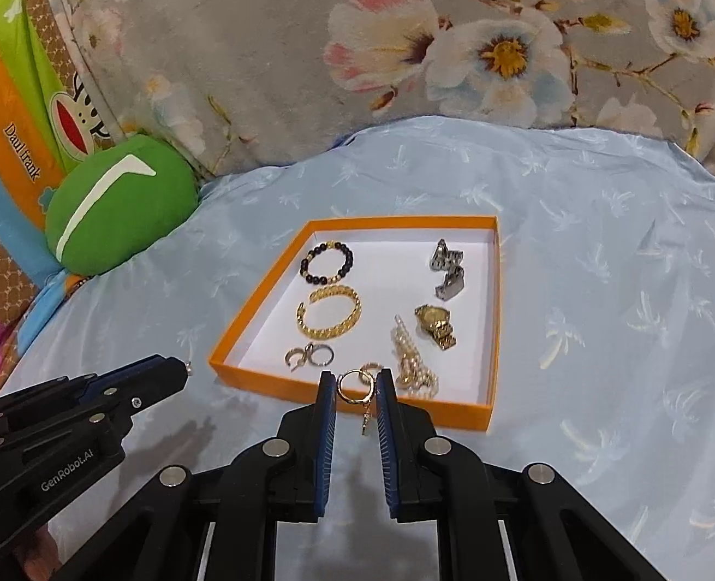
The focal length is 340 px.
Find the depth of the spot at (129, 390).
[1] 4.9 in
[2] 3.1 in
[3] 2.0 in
1
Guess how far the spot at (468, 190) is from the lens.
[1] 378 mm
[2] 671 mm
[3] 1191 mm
1
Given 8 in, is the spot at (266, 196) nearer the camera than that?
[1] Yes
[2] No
2
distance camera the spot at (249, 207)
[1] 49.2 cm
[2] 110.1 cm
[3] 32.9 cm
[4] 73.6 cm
1
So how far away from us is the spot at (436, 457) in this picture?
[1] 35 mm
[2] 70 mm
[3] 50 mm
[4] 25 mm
2
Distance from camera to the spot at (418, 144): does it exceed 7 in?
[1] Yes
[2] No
1
